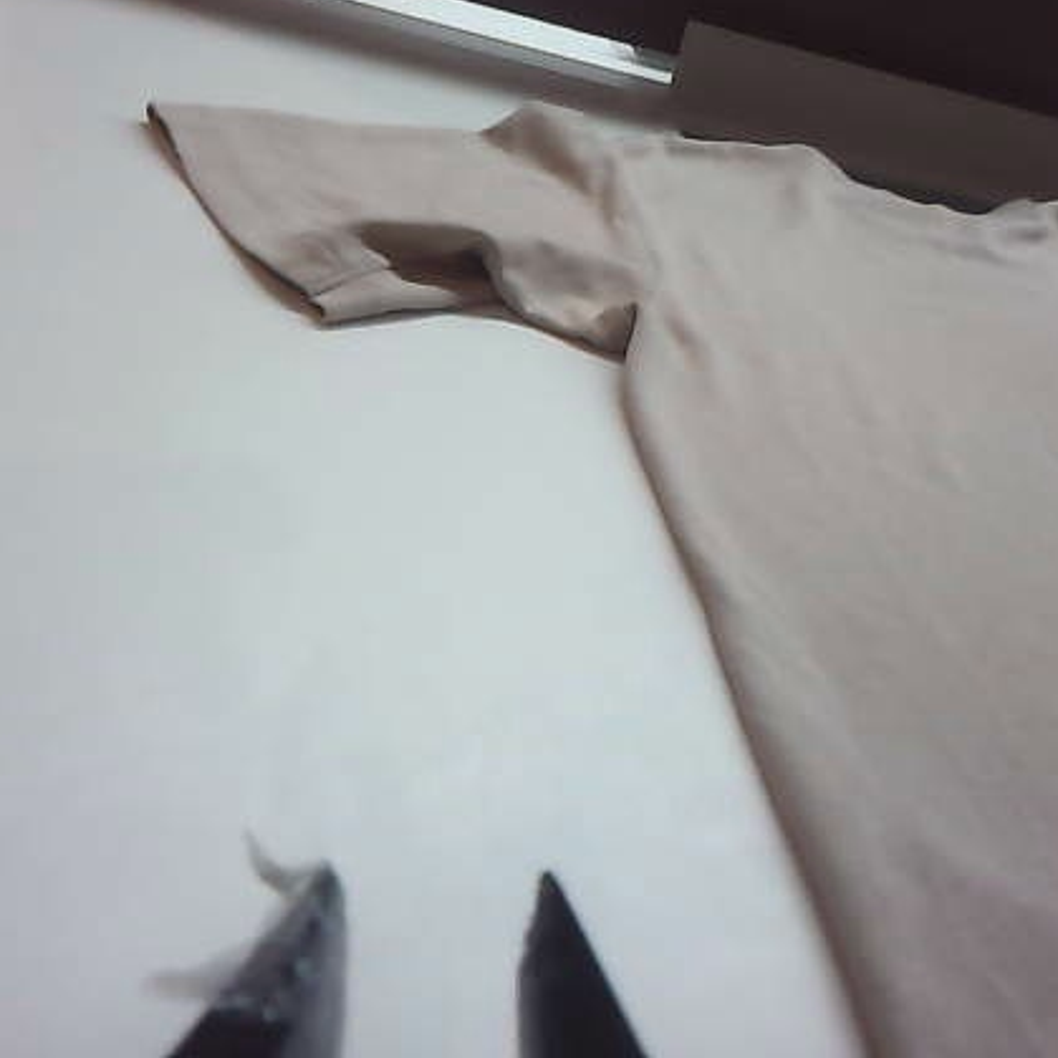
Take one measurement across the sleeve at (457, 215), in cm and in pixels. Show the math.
True size ≈ 20.3 cm
Endpoints: (192, 187), (631, 234)
Size in the image = √((631 − 192)² + (234 − 187)²) = 442 px
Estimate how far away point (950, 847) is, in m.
0.295
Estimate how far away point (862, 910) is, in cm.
27.1
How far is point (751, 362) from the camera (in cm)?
48.1
